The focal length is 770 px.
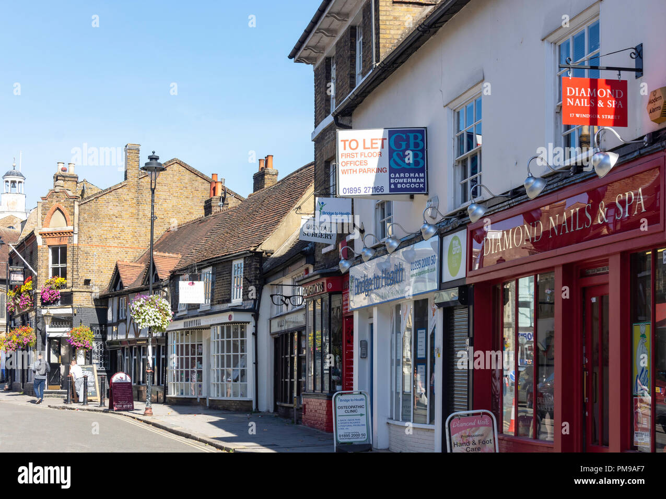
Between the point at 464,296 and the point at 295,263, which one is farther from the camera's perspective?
the point at 295,263

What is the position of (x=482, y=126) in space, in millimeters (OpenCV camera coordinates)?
(2153, -1773, 11146)

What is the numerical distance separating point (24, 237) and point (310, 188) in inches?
1192

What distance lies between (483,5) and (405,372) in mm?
6531

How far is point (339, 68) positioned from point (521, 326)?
33.5ft

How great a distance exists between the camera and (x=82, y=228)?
138 ft

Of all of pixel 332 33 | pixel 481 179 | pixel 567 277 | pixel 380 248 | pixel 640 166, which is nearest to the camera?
pixel 640 166

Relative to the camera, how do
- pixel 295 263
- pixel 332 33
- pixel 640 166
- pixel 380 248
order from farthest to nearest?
pixel 295 263, pixel 332 33, pixel 380 248, pixel 640 166

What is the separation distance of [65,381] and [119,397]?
17.4 meters

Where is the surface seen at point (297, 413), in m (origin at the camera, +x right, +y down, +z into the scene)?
(-1.00, 4.63, 21.86)

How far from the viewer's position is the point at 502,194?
33.6 feet

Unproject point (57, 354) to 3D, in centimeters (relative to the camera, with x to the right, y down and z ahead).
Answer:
(-1484, 565, 4165)

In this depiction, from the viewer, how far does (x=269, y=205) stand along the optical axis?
29276 mm

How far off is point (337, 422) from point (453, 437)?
366cm

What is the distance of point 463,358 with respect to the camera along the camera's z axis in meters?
11.5

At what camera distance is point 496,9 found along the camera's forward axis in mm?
10771

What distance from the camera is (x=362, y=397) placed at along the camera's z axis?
1250 centimetres

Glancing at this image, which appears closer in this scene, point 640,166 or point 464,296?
point 640,166

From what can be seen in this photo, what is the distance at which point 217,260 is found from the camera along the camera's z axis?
1129 inches

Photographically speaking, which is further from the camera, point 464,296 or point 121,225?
point 121,225

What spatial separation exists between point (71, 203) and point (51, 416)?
22.5 meters

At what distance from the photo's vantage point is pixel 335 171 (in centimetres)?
1866

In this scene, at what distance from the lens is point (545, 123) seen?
9.30 metres
